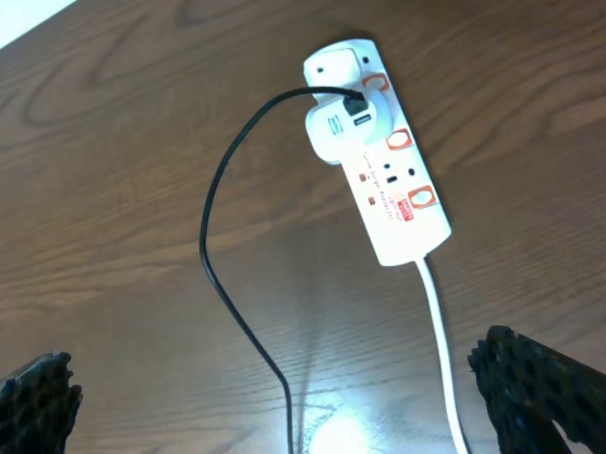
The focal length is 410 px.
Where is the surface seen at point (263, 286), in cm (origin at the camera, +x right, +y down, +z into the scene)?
(-4.1, 6.1, 41.4)

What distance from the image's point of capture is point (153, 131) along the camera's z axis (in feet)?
1.454

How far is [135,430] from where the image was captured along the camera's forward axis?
443 mm

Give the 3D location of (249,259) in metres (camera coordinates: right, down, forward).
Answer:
(-0.056, 0.033, 0.418)

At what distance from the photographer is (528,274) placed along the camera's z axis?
36.8cm

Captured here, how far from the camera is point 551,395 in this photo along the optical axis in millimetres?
74

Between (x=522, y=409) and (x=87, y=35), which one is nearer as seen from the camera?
(x=522, y=409)

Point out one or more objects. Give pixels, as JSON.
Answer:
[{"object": "white cord", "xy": [442, 341]}]

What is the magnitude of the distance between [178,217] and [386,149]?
0.226 meters

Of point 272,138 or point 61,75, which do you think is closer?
point 272,138

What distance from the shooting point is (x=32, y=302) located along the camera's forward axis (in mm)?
476

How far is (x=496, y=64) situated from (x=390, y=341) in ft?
0.864

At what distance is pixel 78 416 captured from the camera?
1.507 ft

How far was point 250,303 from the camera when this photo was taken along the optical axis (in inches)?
16.42

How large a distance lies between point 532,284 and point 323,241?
0.180m

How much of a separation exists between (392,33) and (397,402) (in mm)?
344

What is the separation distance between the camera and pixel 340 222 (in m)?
0.400

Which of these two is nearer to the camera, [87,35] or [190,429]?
[190,429]
